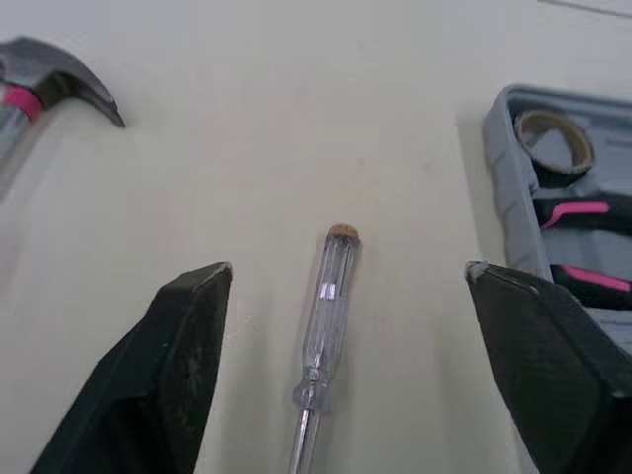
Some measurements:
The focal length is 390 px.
How far is the spot at pixel (197,113) from where the picture was taken? -> 17.4 centimeters
If I'm looking through this camera, how far away is the spot at pixel (310,436)? -> 12.8 centimeters
Does the camera see the spot at pixel (186,287) from a shorter distance than the spot at pixel (313,297)? -> yes
